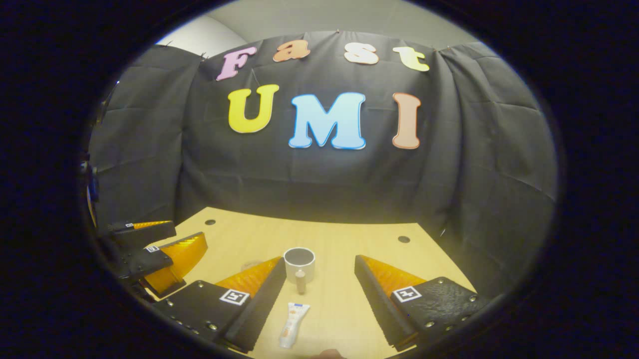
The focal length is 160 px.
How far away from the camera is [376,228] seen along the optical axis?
638 mm

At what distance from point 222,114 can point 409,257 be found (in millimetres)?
1111

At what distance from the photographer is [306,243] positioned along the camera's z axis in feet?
1.73

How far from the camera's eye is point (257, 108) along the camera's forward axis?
26.30 inches

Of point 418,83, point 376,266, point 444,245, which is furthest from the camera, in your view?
point 444,245

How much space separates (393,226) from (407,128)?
1.650 feet

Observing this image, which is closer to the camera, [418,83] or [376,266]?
[376,266]

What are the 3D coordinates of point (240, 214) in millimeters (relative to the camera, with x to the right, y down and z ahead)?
(-397, 173, 713)

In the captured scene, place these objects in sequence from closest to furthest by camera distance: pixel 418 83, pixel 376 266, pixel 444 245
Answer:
pixel 376 266 → pixel 418 83 → pixel 444 245

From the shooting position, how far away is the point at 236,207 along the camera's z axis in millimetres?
788

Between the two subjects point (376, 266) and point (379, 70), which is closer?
point (376, 266)

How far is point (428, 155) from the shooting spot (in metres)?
0.62

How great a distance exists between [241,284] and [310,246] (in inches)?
17.93

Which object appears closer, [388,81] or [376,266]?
[376,266]

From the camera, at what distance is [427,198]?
0.67 metres

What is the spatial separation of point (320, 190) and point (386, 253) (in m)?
0.42

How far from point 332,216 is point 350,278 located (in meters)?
0.41

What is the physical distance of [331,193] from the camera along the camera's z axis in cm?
71.9

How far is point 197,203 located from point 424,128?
4.514 ft

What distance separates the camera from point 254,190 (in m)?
0.76

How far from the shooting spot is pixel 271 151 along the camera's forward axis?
710 mm

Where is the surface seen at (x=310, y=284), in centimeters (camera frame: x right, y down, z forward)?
(-2.5, 29.2, 33.0)

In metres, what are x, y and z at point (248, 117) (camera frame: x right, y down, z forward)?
(-0.363, -0.375, 0.681)
